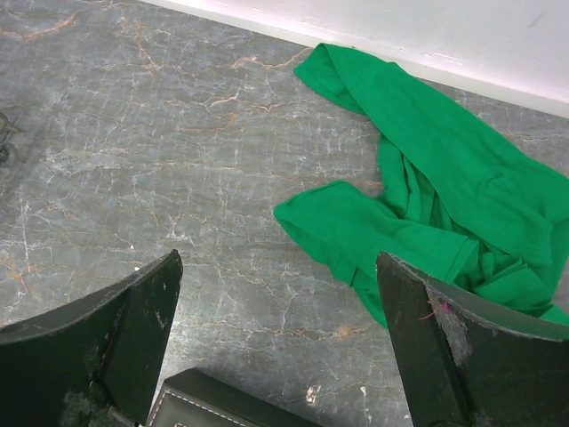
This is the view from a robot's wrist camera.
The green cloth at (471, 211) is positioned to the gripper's right.
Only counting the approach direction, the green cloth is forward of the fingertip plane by 6.3 in.
